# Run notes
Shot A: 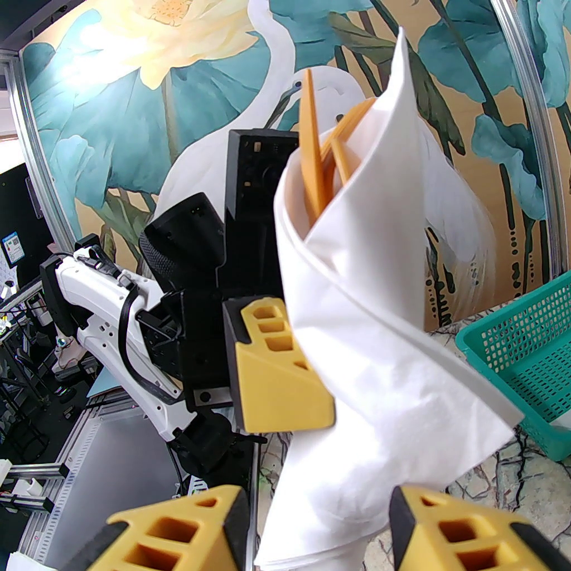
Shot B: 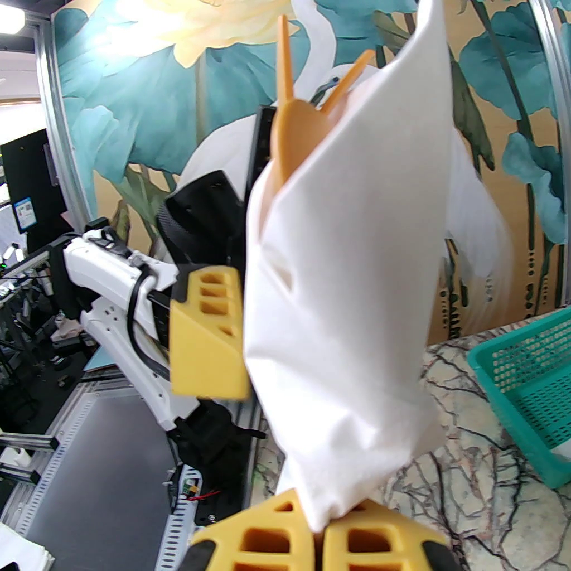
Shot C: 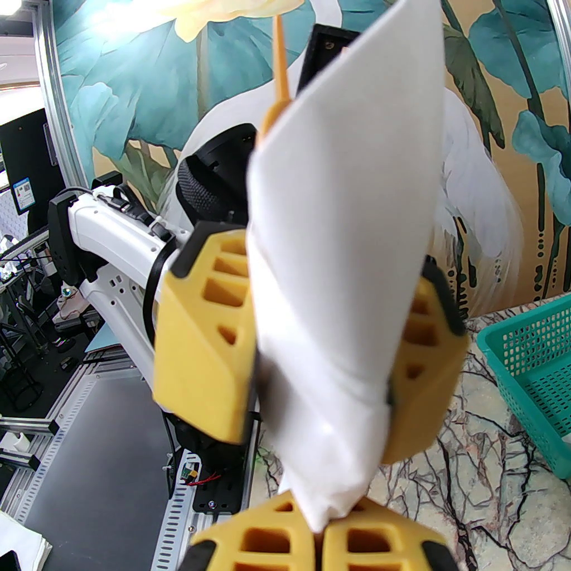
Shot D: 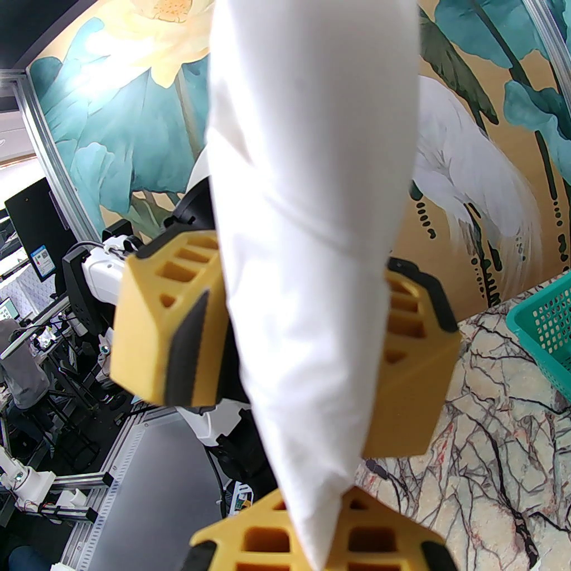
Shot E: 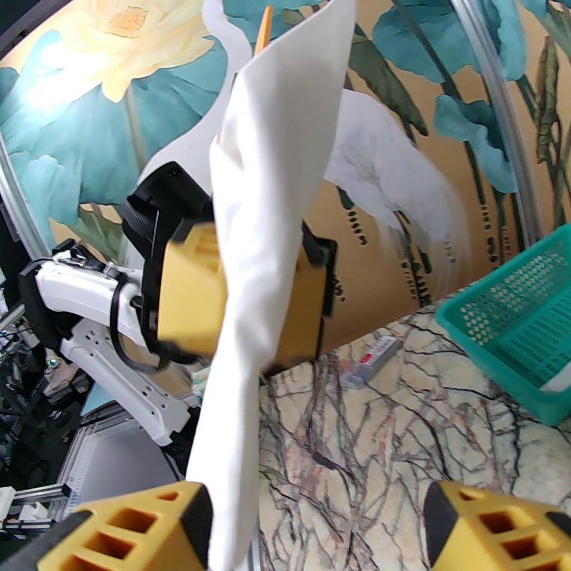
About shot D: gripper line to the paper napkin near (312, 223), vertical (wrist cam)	6.9 cm up.
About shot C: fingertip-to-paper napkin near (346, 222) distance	6.9 cm.
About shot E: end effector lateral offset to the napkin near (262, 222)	1.6 cm to the left.
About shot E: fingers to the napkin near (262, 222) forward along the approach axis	2.7 cm.
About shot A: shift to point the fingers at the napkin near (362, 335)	0.8 cm to the right, 3.1 cm up.
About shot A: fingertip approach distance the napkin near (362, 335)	2.2 cm.
